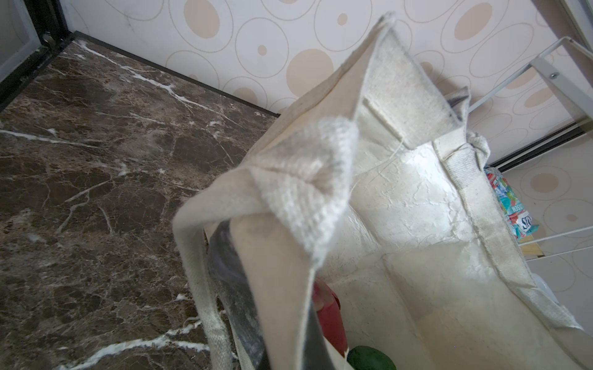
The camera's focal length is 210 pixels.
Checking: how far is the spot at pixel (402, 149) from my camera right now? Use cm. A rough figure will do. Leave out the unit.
14
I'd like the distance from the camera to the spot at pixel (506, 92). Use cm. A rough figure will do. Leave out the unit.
52
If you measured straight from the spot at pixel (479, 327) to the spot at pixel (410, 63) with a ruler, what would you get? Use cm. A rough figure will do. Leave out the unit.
29
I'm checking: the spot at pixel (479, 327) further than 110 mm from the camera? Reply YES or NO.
YES
